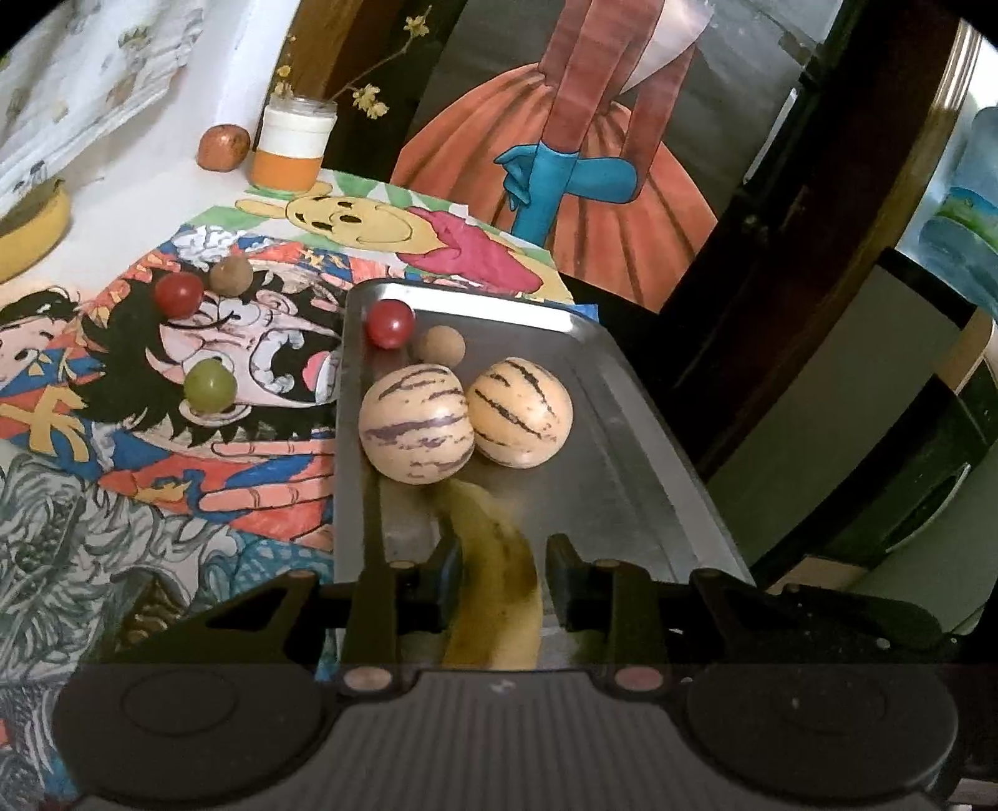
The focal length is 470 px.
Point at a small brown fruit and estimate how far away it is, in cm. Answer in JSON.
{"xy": [440, 347], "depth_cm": 26.8}
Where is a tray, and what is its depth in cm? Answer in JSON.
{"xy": [624, 450], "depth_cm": 28.1}
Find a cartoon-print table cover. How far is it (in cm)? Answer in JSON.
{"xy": [156, 437], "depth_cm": 16.0}
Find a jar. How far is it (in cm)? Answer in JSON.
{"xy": [294, 150], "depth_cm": 38.2}
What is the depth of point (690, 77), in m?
0.583
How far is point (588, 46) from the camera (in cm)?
55.4
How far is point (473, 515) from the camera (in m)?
0.171
